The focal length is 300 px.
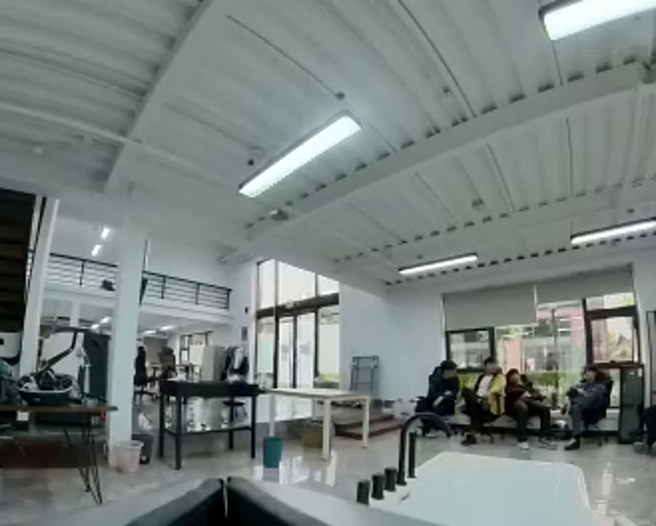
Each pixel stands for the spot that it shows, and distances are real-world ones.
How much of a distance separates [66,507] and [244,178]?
335.3cm

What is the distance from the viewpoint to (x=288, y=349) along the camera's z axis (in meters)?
5.914

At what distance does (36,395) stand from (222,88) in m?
2.389

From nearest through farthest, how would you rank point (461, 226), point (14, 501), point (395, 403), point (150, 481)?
point (14, 501), point (150, 481), point (461, 226), point (395, 403)

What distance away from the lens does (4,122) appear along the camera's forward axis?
5.224 feet

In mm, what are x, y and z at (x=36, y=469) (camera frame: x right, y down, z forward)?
(-2397, 1720, 1358)

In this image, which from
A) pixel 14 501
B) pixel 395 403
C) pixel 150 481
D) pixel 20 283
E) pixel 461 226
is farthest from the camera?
pixel 395 403

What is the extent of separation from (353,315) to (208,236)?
12.445 ft

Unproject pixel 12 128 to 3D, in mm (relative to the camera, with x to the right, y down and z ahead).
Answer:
(-2539, -1406, 1683)

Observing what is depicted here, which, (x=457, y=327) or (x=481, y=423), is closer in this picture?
(x=481, y=423)

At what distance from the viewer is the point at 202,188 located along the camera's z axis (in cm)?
319.4

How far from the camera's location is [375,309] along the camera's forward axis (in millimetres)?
6345

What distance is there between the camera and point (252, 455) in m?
2.892

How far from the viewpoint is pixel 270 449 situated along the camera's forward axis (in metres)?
2.721

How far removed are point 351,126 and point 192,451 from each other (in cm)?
361.3

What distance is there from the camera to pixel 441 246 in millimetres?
4916

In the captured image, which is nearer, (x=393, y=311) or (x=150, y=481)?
(x=150, y=481)

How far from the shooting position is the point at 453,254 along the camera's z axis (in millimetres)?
5208

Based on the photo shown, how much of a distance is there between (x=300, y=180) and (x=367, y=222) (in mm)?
1306

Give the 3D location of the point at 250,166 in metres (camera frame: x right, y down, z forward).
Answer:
(-0.722, -0.980, 2.965)

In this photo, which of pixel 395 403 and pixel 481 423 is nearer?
pixel 481 423

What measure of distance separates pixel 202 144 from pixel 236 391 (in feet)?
8.297

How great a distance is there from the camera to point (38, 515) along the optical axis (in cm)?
83.5
